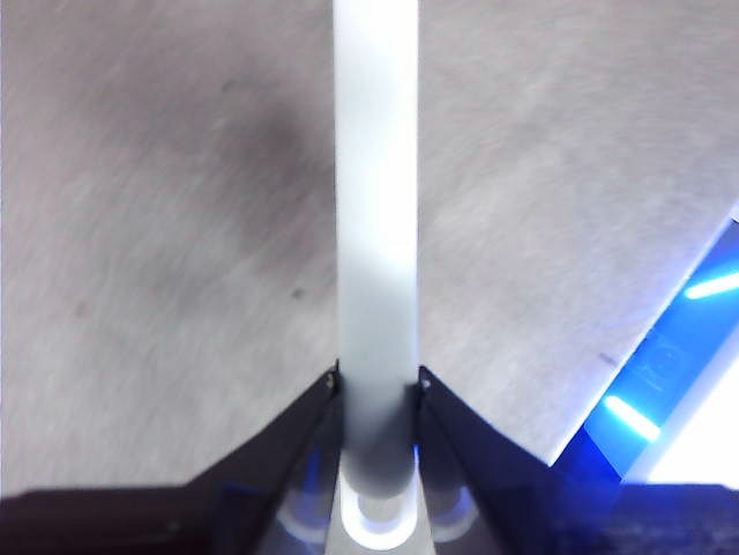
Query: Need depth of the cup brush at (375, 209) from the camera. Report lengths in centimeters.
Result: 10.8 cm, roughly.
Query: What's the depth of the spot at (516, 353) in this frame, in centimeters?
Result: I'd estimate 26.0 cm.
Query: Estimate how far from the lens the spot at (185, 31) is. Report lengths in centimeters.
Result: 29.5 cm.
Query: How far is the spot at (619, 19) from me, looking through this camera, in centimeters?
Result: Close to 26.4 cm.
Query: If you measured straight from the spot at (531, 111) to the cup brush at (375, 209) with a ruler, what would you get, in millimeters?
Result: It comes to 190 mm.
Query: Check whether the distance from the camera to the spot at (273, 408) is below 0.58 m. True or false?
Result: true
